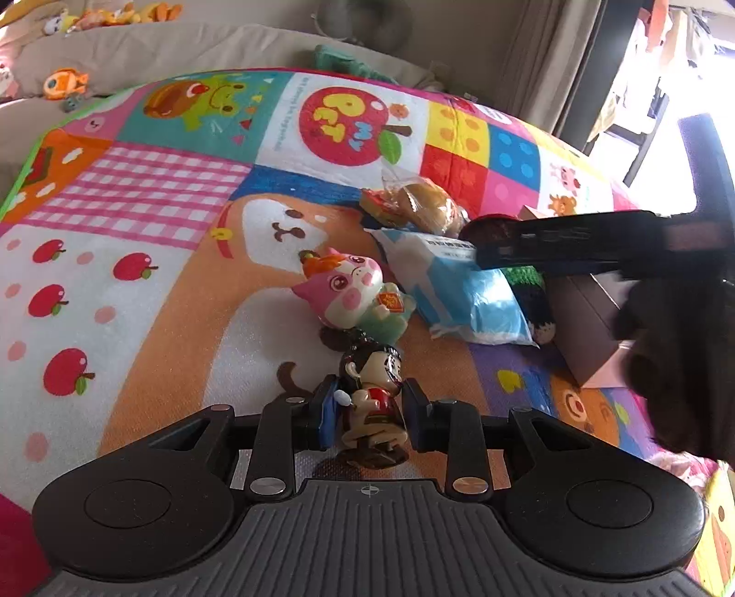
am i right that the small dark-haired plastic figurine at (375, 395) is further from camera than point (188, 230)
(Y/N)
N
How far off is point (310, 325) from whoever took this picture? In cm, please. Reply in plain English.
In camera coordinates, point (310, 325) has a depth of 19.7 centimeters.
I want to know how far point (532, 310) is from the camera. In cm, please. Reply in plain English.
The estimated depth of point (532, 310) from the camera is 24.8 centimeters.
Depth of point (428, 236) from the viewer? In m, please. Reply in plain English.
Looking through the camera, point (428, 236) is about 0.231 meters away.
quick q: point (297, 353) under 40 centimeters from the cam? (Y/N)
Y
